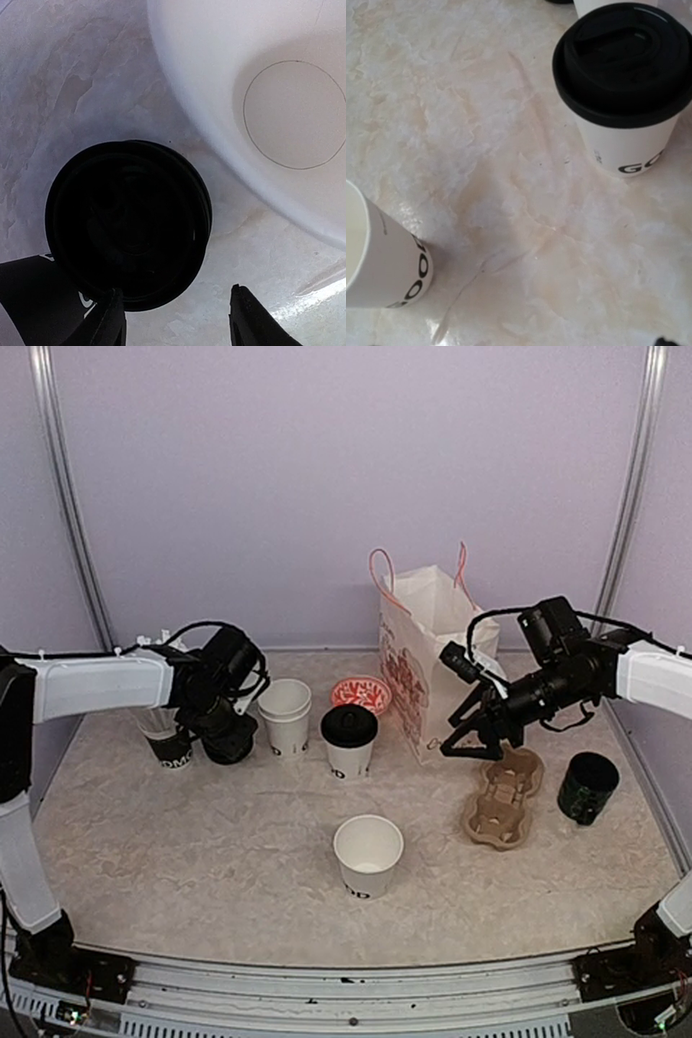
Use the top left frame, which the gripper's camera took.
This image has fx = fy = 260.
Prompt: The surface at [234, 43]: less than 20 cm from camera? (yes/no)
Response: Yes.

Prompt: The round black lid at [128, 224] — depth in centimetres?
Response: 14.3 cm.

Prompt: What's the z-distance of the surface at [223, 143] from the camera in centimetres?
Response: 15.7 cm.

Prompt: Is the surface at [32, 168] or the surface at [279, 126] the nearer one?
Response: The surface at [279, 126].

